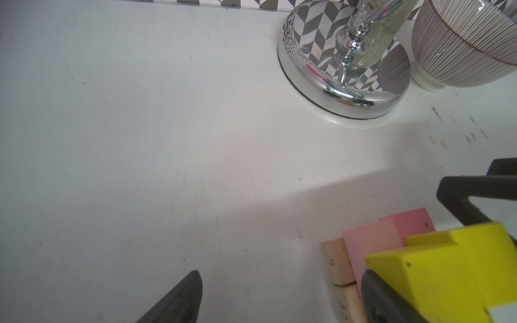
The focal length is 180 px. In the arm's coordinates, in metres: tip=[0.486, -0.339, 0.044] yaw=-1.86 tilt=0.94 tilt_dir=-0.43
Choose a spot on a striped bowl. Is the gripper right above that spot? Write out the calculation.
Striped bowl: at (485, 58)
Where the gripper would land: (270, 280)
Gap right in the image ≈ 0.179 m
Gap up in the image ≈ 0.164 m
Image right, in the arm's axes = (cos(yaw), sin(yaw)) = (cos(-1.86), sin(-1.86)) = (-0.285, -0.958)
Image up, in the arm's axes = (-sin(yaw), cos(yaw)) = (0.958, -0.285)
Move = gap right · image right + gap up · image up = 0.179 · (-0.285, -0.958) + 0.164 · (0.958, -0.285) = (0.106, -0.218) m
New position = tip + move = (0.486, -0.339) + (0.106, -0.218) = (0.592, -0.557) m
Distance to move = √(0.106² + (-0.218)²) = 0.242 m
Lined up (within 0.02 m)? 0.242 ≥ 0.02, so no
